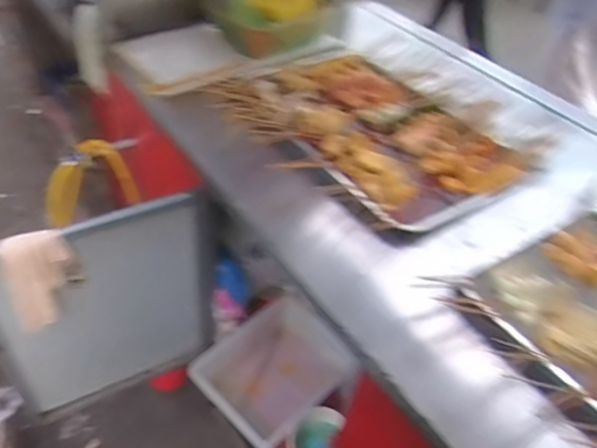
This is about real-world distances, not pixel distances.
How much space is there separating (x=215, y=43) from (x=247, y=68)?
94 mm

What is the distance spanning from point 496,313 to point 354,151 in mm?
420

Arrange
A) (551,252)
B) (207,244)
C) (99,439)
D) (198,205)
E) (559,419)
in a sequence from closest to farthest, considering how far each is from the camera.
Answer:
(559,419)
(551,252)
(198,205)
(207,244)
(99,439)

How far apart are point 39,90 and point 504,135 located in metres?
2.358

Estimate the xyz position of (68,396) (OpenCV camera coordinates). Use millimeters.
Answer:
(-538, 403, 1159)

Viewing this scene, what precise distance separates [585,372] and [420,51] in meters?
0.868

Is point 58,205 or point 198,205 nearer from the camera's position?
point 198,205

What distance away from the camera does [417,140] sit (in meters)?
1.052

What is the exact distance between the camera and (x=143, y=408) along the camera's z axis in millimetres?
1370

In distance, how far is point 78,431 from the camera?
52.13 inches

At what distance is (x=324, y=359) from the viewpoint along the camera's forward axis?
1.361m

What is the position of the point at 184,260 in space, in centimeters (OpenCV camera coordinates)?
(-25.2, 8.2, 112.4)

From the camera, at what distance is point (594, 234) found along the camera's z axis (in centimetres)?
90.9

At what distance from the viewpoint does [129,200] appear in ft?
4.313

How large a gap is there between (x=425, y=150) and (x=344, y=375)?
2.053ft

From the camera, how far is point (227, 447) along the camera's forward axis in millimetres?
1324

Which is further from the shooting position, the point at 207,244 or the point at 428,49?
the point at 428,49

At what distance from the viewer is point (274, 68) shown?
46.97 inches

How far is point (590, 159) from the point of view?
103.6 centimetres

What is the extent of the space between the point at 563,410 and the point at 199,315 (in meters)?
0.831

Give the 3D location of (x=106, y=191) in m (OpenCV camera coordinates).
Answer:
(-0.725, -0.123, 1.902)

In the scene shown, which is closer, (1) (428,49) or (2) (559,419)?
(2) (559,419)

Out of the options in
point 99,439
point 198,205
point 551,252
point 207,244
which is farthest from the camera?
point 99,439
